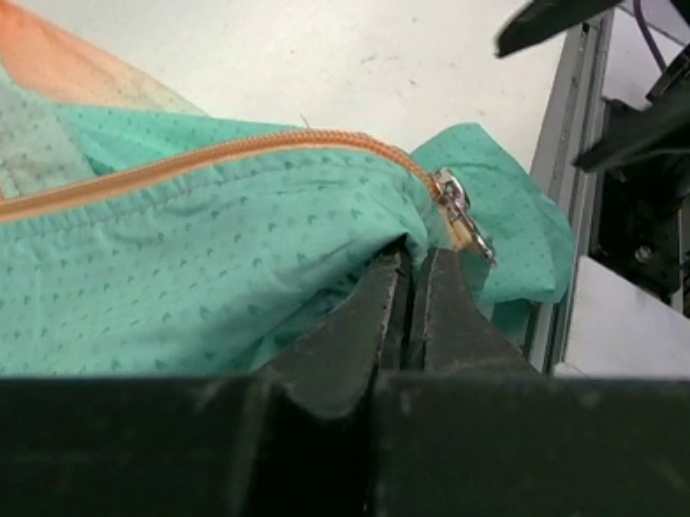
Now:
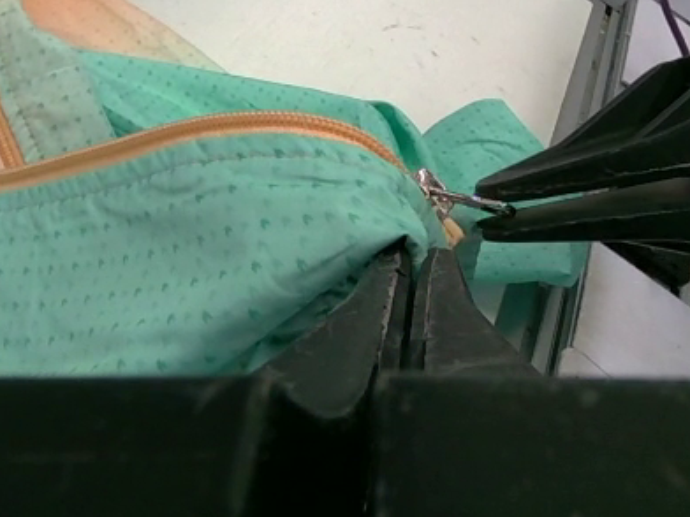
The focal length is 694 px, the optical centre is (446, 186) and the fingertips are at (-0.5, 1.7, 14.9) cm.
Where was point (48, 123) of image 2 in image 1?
[32, 173]
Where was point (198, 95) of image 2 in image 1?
[177, 140]
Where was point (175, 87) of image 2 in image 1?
[154, 133]
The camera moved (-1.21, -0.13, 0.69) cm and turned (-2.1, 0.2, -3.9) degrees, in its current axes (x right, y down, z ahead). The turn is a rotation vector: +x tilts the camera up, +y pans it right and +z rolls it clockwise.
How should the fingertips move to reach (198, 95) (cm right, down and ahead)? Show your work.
Same point in image 1: (177, 140)
Lens distortion: small
With the camera's turn undone = (177, 140) rotated by (2.1, -0.2, 3.9) degrees = (178, 96)
Disparity in x = 178 - 198 = -20 px
Pixels from centre = 178 - 446 = -268 px
Depth = (focal length * move right - pixels from centre * move ahead) / disparity = (694 * (-1.21) - (-268) * 0.69) / (-20) = (-839.74 - (-184.92)) / (-20) = -654.82 / (-20) = 32.7 cm
Right of the camera = (x - centre x) * depth / focal length = (198 - 446) * 32.7 / 694 = -11.7 cm
Down from the camera = (y - centre y) * depth / focal length = (95 - 186) * 32.7 / 694 = -4.3 cm
From the fingertips = (right, down, depth) - fingertips = (-11.7, -4.3, 32.7) - (-0.5, 1.7, 14.9) = (-11.2, -6.0, 17.8) cm
Is that point where the fingertips would close? no
